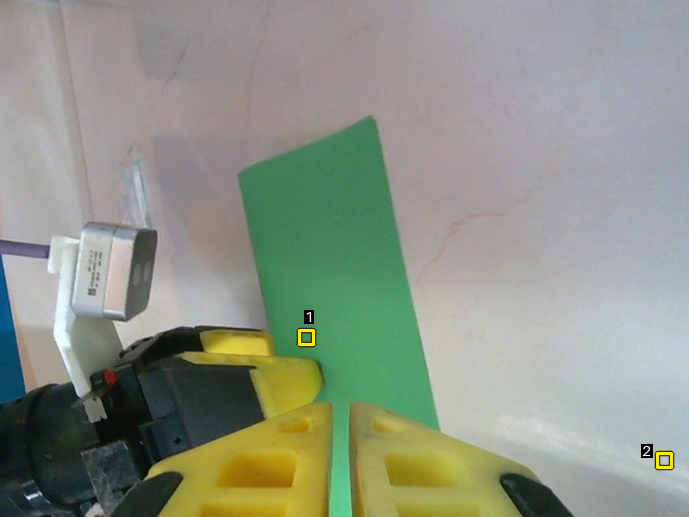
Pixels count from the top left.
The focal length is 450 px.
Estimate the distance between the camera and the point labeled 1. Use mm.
254

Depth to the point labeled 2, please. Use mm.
120

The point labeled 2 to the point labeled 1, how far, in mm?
171

